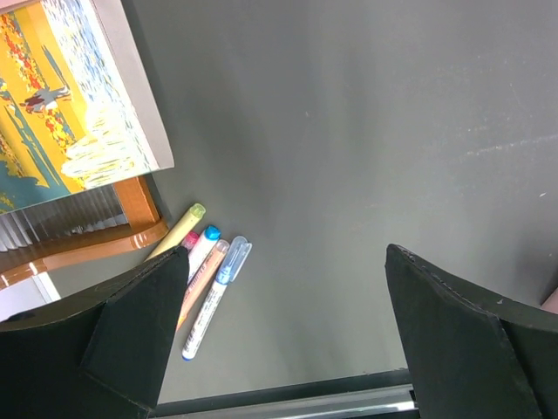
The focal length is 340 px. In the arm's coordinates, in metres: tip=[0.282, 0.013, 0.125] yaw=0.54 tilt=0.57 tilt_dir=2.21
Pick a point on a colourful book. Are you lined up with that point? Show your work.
Colourful book: pixel (78, 131)
Going straight down, the gripper lands at: (297, 191)
Error right in the picture ≈ -0.127 m
Error up in the picture ≈ 0.048 m
Picture right, in the arm's axes = (cos(yaw), sin(yaw)) = (cos(0.54), sin(0.54)) = (0.858, 0.514)
Picture up, in the arm's axes = (-sin(yaw), cos(yaw)) = (-0.514, 0.858)
Move = error right × picture right + error up × picture up = -0.127 × (0.858, 0.514) + 0.048 × (-0.514, 0.858) = (-0.134, -0.024) m
Goal = tip + move = (0.282, 0.013) + (-0.134, -0.024) = (0.148, -0.011) m
Distance to move = √((-0.134)² + (-0.024)²) = 0.136 m
Lined up (within 0.02 m)? 0.136 ≥ 0.02, so no
